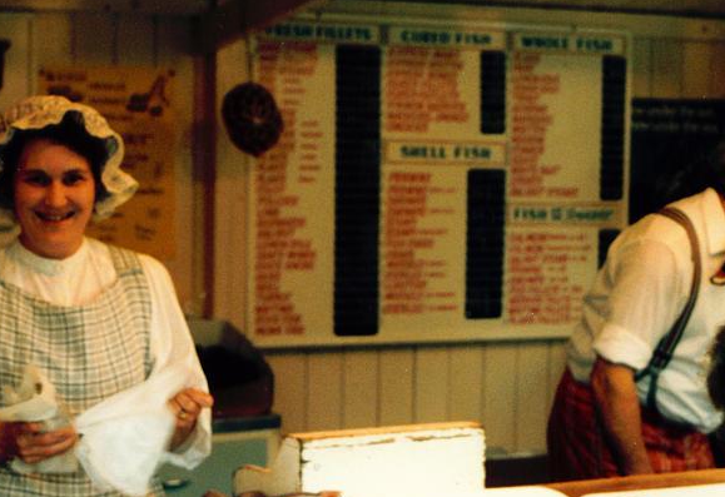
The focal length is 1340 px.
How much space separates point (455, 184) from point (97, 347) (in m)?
3.01

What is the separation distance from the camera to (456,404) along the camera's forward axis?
234 inches

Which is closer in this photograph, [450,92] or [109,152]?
[109,152]

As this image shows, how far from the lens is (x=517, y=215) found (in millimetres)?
5946

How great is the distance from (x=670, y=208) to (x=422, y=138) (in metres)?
2.32

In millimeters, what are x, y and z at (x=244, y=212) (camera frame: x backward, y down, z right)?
(-5476, -149, -482)

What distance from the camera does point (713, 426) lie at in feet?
11.6

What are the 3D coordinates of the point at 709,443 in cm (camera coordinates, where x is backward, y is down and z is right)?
(-358, 52, 93)

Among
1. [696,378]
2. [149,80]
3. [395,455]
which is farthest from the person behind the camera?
[149,80]

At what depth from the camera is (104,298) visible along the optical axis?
308cm

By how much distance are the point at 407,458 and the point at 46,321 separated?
0.88m

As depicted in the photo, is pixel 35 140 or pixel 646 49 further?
pixel 646 49

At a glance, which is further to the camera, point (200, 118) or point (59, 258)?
point (200, 118)

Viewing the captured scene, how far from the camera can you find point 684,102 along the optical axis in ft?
20.4

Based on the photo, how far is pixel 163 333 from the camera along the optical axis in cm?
316

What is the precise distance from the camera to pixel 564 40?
5.97 meters

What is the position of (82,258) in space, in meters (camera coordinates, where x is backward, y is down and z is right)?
(-3.12, 0.02, -0.66)

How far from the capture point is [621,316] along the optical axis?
3.46 metres

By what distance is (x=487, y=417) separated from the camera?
19.7 feet

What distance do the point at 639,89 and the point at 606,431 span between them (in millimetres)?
2968

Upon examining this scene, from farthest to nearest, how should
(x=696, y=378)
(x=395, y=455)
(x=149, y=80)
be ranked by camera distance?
(x=149, y=80), (x=696, y=378), (x=395, y=455)

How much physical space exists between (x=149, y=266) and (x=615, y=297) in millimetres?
1209

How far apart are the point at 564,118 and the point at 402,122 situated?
2.58 ft
